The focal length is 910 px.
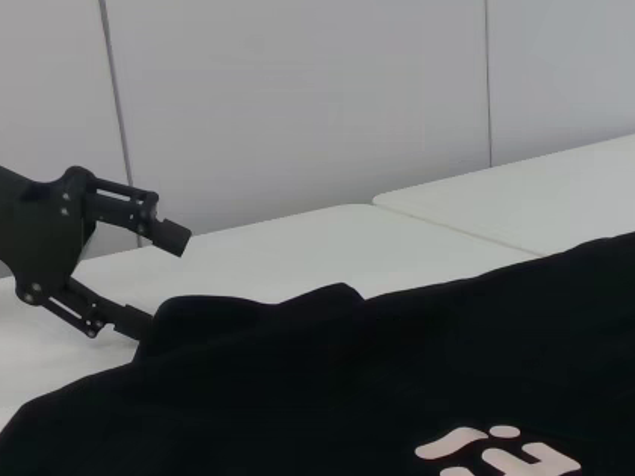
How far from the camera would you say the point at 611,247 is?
670 mm

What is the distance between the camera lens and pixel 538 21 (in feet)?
3.255

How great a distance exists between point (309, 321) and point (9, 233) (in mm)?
182

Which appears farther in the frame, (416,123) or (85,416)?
(416,123)

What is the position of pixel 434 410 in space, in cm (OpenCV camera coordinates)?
(5.7, 8.5, 45.0)

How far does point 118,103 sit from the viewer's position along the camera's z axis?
82.3 centimetres

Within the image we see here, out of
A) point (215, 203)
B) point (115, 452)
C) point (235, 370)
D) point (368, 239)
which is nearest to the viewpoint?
point (115, 452)

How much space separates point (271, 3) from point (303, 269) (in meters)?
0.299

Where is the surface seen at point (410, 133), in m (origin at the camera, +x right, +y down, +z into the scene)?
(0.097, -0.110, 0.956)

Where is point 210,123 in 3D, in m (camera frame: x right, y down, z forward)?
(-0.100, -0.108, 0.862)

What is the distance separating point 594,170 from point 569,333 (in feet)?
1.429

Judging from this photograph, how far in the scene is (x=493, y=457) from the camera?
1.326 ft

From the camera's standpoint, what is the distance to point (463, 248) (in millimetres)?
706

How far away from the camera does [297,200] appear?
36.13 inches

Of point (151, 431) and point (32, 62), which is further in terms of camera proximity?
point (32, 62)

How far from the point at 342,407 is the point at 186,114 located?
1.506 feet

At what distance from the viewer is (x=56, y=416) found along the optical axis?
47.5 cm

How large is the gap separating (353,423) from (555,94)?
0.680 m

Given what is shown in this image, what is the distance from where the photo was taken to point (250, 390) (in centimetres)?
48.3

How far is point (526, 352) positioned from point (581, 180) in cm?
42.1

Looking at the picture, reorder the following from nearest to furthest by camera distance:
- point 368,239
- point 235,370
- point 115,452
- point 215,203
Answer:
point 115,452, point 235,370, point 368,239, point 215,203

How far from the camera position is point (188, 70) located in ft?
2.764

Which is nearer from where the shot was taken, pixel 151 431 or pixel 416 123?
pixel 151 431
